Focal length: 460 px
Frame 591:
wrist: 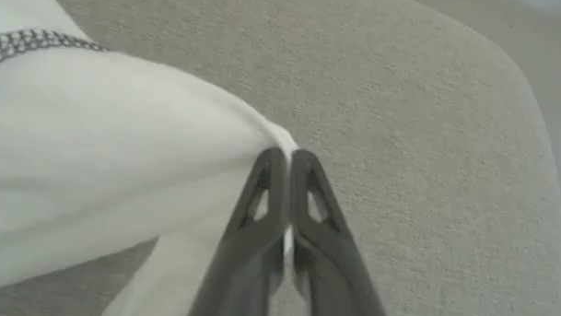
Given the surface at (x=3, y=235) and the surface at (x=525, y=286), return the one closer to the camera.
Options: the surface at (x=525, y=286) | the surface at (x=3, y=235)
the surface at (x=3, y=235)
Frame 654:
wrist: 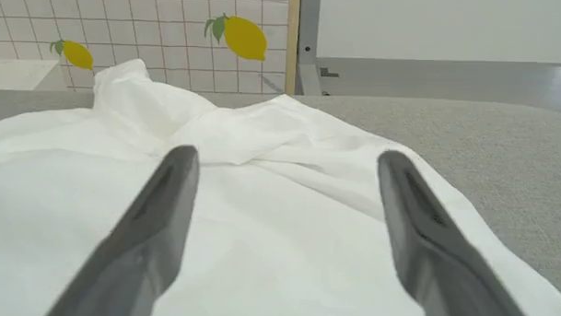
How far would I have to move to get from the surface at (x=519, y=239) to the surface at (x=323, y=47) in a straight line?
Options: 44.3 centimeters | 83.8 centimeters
83.8 centimeters
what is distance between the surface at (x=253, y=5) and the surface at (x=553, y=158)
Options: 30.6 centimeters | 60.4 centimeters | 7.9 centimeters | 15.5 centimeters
60.4 centimeters
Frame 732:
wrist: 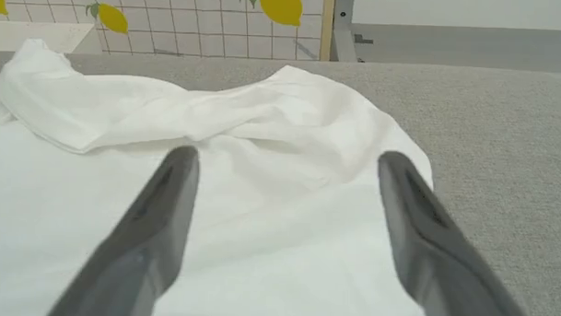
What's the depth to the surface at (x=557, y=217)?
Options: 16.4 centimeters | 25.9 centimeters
25.9 centimeters
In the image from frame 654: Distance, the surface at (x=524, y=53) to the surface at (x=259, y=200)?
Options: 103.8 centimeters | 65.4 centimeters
103.8 centimeters
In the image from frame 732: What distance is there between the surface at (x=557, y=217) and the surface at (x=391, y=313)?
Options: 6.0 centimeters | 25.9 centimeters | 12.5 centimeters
12.5 centimeters
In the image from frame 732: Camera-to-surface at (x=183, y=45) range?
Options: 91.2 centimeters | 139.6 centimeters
91.2 centimeters
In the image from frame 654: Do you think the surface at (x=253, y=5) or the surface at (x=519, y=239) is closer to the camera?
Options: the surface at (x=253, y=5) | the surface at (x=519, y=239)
the surface at (x=519, y=239)
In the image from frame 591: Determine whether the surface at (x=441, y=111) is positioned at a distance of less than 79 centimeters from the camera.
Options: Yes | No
Yes
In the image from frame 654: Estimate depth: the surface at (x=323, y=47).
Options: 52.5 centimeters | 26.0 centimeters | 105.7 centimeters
105.7 centimeters
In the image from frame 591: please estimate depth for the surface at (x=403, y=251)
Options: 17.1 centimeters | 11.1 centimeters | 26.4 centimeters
26.4 centimeters
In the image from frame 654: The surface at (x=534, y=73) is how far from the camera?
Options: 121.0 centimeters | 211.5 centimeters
121.0 centimeters
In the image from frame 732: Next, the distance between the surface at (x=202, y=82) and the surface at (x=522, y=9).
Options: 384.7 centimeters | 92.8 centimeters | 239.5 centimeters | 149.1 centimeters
92.8 centimeters
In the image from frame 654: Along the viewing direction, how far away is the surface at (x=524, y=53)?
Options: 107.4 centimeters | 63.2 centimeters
107.4 centimeters
